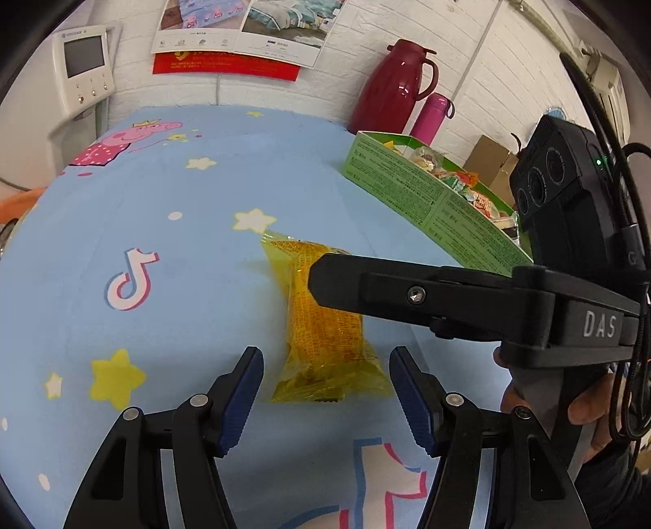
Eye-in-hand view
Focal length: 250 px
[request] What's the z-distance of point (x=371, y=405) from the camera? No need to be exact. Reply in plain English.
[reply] That's 0.14 metres.
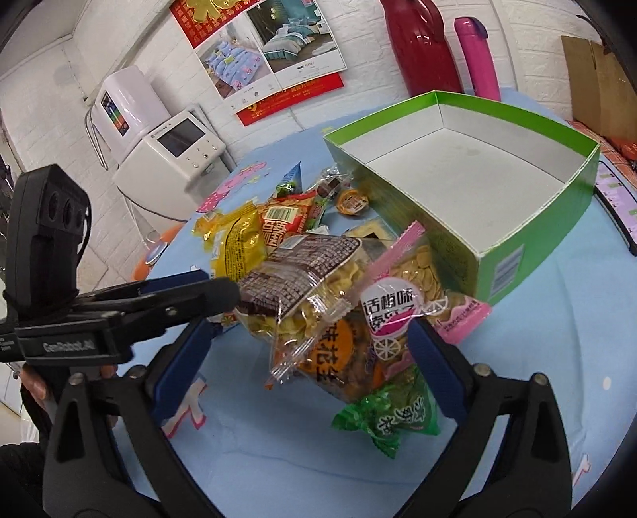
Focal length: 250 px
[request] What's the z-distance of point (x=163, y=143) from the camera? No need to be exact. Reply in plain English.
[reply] That's 0.61 metres.
